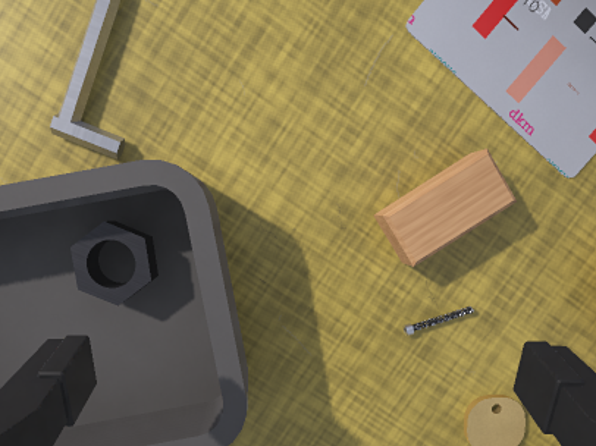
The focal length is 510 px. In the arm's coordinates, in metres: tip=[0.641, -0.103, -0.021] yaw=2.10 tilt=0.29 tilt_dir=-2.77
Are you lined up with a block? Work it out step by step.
Block: at (445, 207)
Where the gripper would land: (287, 312)
Offset right in the image ≈ 0.053 m
Offset up in the image ≈ 0.041 m
Image right, in the arm's axes = (cos(yaw), sin(yaw)) = (cos(2.10), sin(2.10)) = (-0.505, 0.863)
Image up, in the arm's axes = (-sin(yaw), cos(yaw)) = (-0.863, -0.505)
Move = offset right × image right + offset up × image up = 0.053 × (-0.505, 0.863) + 0.041 × (-0.863, -0.505) = (-0.062, 0.025) m
New position = tip + move = (0.641, -0.103) + (-0.062, 0.025) = (0.579, -0.078) m
Length of the move = √((-0.062)² + 0.025²) = 0.067 m
Lined up (within 0.02 m)? 0.067 ≥ 0.02, so no
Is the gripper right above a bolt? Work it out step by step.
Bolt: at (436, 320)
Where the gripper would land: (287, 312)
Offset right in the image ≈ 0.057 m
Offset up in the image ≈ -0.001 m
Image right, in the arm's axes = (cos(yaw), sin(yaw)) = (cos(2.10), sin(2.10)) = (-0.505, 0.863)
Image up, in the arm's axes = (-sin(yaw), cos(yaw)) = (-0.863, -0.505)
Move = offset right × image right + offset up × image up = 0.057 × (-0.505, 0.863) + (-0.001) × (-0.863, -0.505) = (-0.028, 0.050) m
New position = tip + move = (0.641, -0.103) + (-0.028, 0.050) = (0.613, -0.053) m
Length of the move = √((-0.028)² + 0.050²) = 0.057 m
Lined up (within 0.02 m)? 0.057 ≥ 0.02, so no
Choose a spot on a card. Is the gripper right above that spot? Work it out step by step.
Card: at (542, 68)
Where the gripper would land: (287, 312)
Offset right in the image ≈ 0.093 m
Offset up in the image ≈ 0.093 m
Image right, in the arm's axes = (cos(yaw), sin(yaw)) = (cos(2.10), sin(2.10)) = (-0.505, 0.863)
Image up, in the arm's axes = (-sin(yaw), cos(yaw)) = (-0.863, -0.505)
Move = offset right × image right + offset up × image up = 0.093 × (-0.505, 0.863) + 0.093 × (-0.863, -0.505) = (-0.127, 0.033) m
New position = tip + move = (0.641, -0.103) + (-0.127, 0.033) = (0.514, -0.070) m
Length of the move = √((-0.127)² + 0.033²) = 0.131 m
Lined up (within 0.02 m)? 0.131 ≥ 0.02, so no
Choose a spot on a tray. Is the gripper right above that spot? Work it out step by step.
Tray: at (31, 297)
Where the gripper would land: (287, 312)
Offset right in the image ≈ -0.096 m
Offset up in the image ≈ 0.006 m
Image right, in the arm's axes = (cos(yaw), sin(yaw)) = (cos(2.10), sin(2.10)) = (-0.505, 0.863)
Image up, in the arm's axes = (-sin(yaw), cos(yaw)) = (-0.863, -0.505)
Move = offset right × image right + offset up × image up = -0.096 × (-0.505, 0.863) + 0.006 × (-0.863, -0.505) = (0.043, -0.086) m
New position = tip + move = (0.641, -0.103) + (0.043, -0.086) = (0.684, -0.189) m
Length of the move = √(0.043² + (-0.086)²) = 0.096 m
Lined up (within 0.02 m)? 0.096 ≥ 0.02, so no
